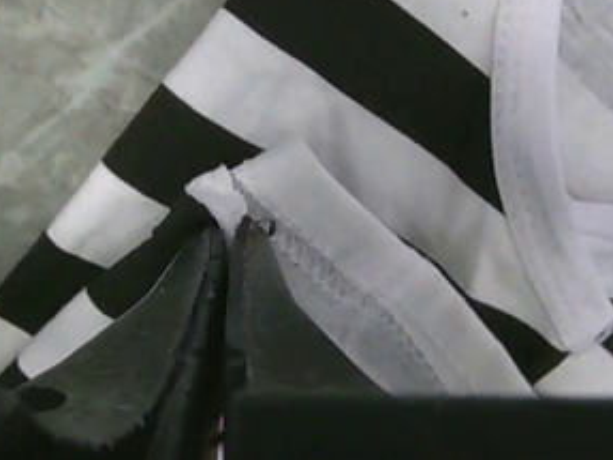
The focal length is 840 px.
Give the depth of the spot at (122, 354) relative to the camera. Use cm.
8.9
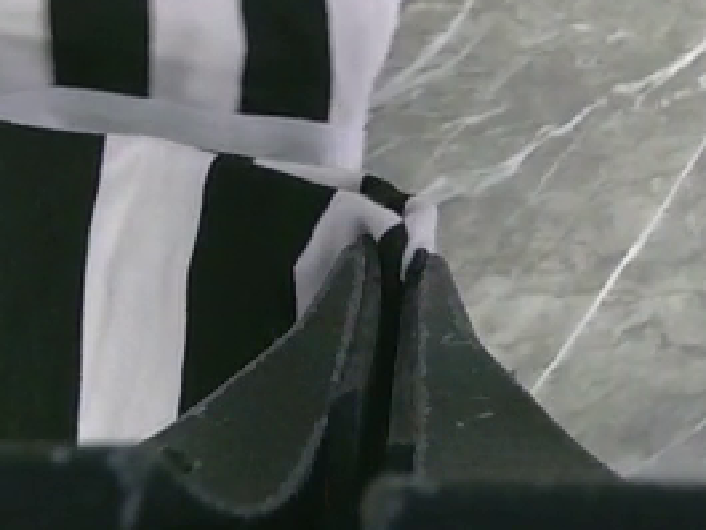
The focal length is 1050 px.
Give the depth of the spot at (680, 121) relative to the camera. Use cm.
29.6
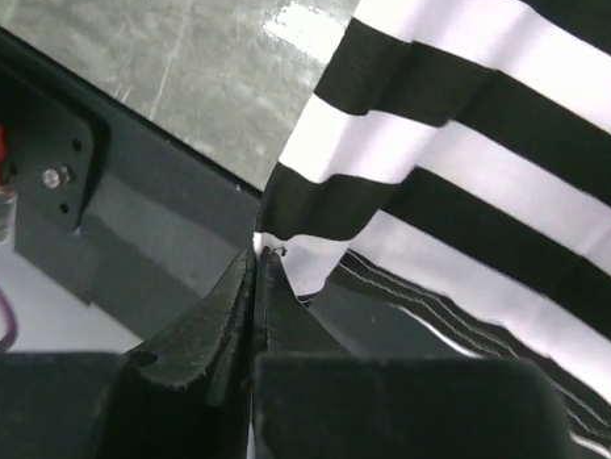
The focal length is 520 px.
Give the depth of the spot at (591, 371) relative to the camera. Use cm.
19.2
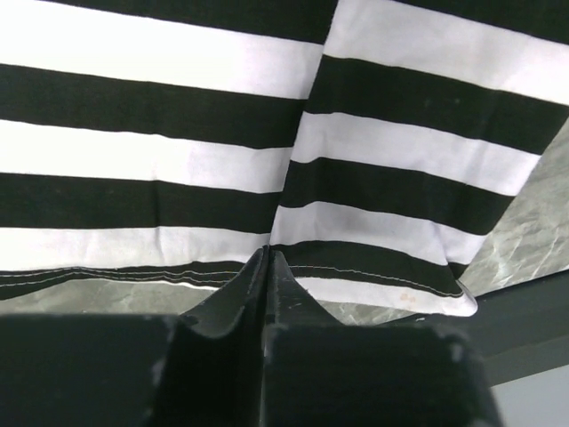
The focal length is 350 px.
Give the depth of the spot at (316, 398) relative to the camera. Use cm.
2.9
